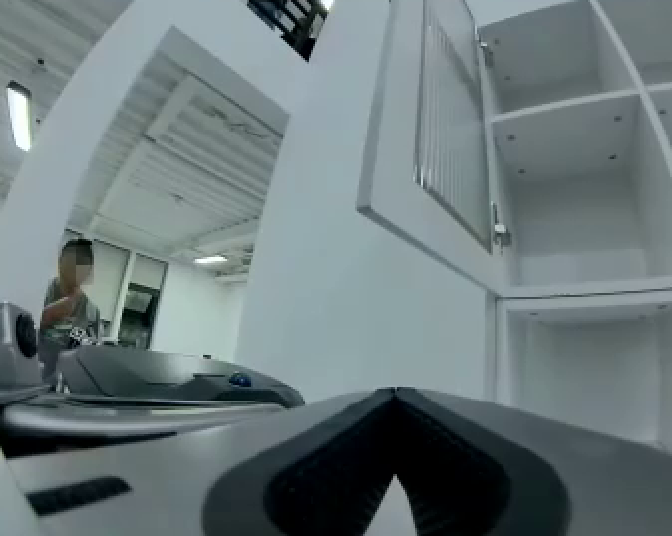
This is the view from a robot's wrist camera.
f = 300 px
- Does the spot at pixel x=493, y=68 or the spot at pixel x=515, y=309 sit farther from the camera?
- I think the spot at pixel x=493, y=68.
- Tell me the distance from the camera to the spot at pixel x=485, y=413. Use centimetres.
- The depth is 8 centimetres.
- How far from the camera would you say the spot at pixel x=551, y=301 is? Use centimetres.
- It's roughly 33 centimetres from the lens.
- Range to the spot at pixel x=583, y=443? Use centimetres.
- 5 centimetres, roughly.
